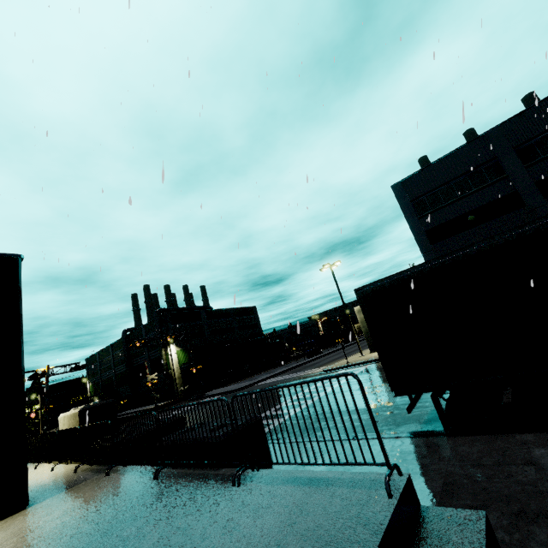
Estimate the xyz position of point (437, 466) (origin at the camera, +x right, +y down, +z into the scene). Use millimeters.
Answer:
(3044, 3568, 5086)

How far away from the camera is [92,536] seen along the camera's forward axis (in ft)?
10.4

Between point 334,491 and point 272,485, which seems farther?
point 272,485

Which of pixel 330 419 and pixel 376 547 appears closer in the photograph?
pixel 376 547

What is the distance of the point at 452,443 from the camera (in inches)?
225

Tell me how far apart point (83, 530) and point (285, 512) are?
2785 mm

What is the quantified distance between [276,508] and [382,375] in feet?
51.6

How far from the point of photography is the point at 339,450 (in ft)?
23.0

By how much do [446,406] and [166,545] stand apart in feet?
20.0

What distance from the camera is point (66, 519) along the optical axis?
3.90m

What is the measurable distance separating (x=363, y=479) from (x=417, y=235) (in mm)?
26801

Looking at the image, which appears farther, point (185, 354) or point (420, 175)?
point (185, 354)

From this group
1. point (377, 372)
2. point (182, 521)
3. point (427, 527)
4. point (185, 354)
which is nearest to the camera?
point (427, 527)

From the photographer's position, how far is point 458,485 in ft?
14.4

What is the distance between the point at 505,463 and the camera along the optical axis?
4.59m

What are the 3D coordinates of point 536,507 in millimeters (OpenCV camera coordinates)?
(3401, 3024, 3551)

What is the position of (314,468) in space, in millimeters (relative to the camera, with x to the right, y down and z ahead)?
(955, 4574, 6434)

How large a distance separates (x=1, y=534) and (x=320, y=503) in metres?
5.05

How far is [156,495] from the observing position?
12.5 feet

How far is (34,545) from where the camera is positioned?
3357mm

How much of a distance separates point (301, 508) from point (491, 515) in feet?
10.0

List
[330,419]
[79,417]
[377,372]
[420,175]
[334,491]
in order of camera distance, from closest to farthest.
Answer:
[334,491] → [79,417] → [330,419] → [377,372] → [420,175]

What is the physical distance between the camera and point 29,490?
630cm
